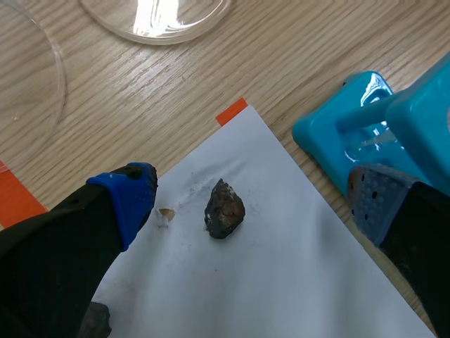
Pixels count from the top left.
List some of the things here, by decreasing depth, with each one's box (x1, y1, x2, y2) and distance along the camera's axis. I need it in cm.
1. white paper sheet: [94, 107, 434, 338]; 15.4 cm
2. orange tape: [216, 98, 248, 126]; 15.2 cm
3. clear petri dish: [80, 0, 232, 44]; 14.7 cm
4. clear petri dish: [0, 0, 65, 173]; 13.7 cm
5. orange tape: [0, 170, 47, 228]; 13.4 cm
6. dark brown rock: [205, 179, 245, 239]; 12.9 cm
7. blue plastic stand: [292, 54, 450, 195]; 12.6 cm

